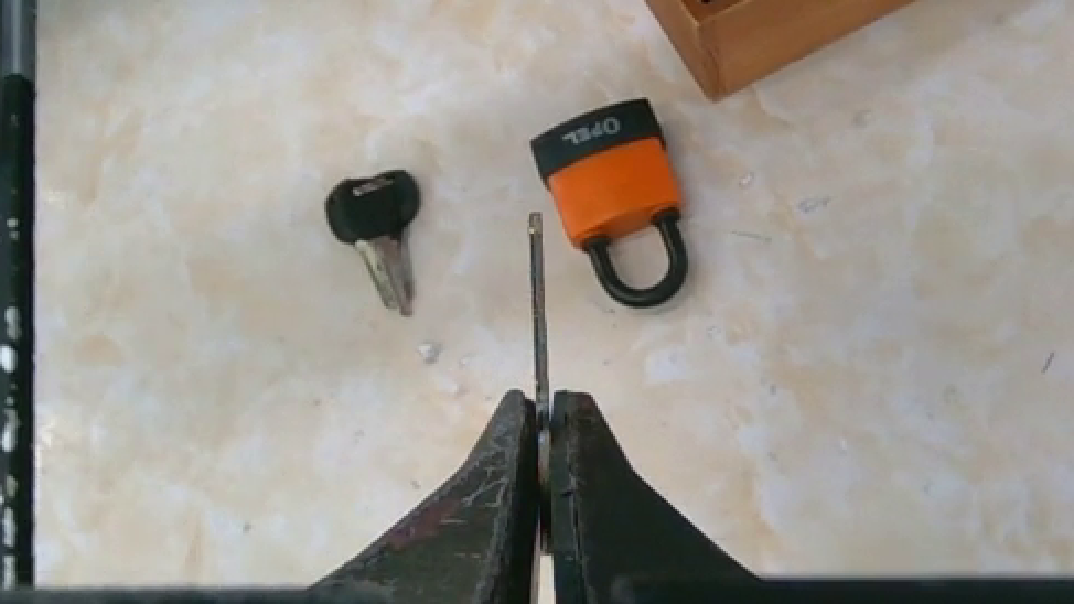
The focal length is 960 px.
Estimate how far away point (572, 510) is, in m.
0.10
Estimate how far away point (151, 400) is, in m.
0.37
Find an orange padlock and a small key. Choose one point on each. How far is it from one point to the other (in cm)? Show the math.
Orange padlock: at (603, 162), depth ≈ 33.4 cm
Small key: at (369, 201), depth ≈ 35.6 cm
Gap in the image plane ≈ 8.7 cm
Depth gap = 35.6 − 33.4 = 2.2 cm
Straight-line distance = √(gap in the image plane² + depth gap²) = √(8.7² + 2.2²) = 9.0 cm
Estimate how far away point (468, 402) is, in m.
0.34
